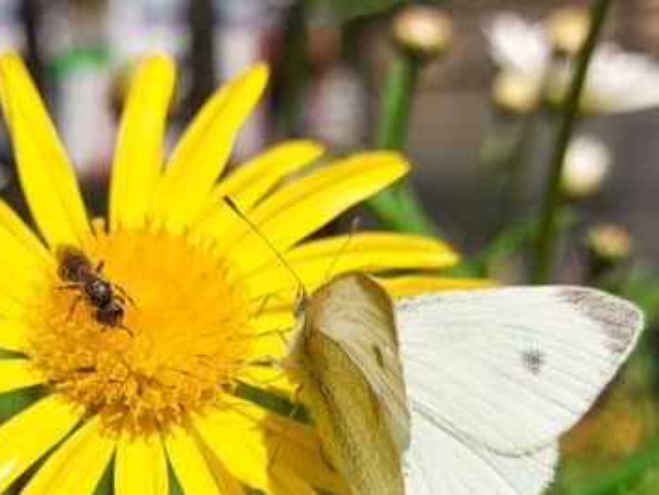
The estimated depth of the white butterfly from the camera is 17cm.
